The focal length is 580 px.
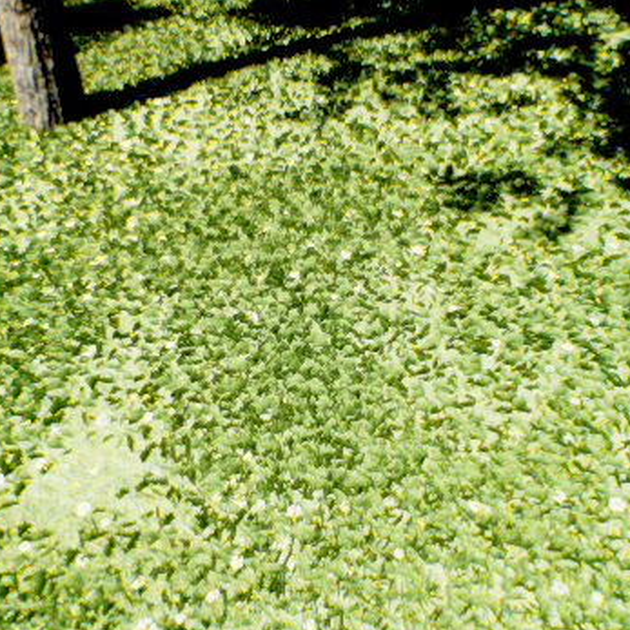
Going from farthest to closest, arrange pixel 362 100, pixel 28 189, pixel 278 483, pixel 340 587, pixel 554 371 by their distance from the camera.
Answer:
pixel 362 100 > pixel 28 189 > pixel 554 371 > pixel 278 483 > pixel 340 587

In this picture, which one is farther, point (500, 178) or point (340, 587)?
point (500, 178)

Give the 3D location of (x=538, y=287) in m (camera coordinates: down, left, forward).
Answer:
(-0.21, -1.78, 4.71)

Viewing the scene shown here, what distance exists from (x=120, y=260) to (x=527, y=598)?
401 cm

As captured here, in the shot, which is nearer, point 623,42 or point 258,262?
point 258,262

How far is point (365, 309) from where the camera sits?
4488 millimetres

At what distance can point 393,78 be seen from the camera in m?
7.98

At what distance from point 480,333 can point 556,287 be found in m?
0.84

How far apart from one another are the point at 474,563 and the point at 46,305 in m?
3.67

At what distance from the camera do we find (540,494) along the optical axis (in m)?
3.31

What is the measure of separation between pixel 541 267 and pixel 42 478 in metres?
4.12

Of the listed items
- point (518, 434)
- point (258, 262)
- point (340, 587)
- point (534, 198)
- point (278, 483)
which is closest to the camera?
point (340, 587)

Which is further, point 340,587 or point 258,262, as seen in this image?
point 258,262

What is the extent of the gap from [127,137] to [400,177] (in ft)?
10.9

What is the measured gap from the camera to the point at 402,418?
12.3ft

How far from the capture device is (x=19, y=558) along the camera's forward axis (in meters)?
3.05

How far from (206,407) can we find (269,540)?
3.35 feet

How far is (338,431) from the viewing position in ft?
12.1

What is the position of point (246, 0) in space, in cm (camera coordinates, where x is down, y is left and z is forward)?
(-593, 132, 1115)

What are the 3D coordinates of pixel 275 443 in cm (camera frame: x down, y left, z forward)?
(80, 25, 354)

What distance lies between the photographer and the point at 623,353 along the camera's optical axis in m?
4.22

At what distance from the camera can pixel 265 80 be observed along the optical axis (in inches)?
319

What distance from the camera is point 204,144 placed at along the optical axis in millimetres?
6756
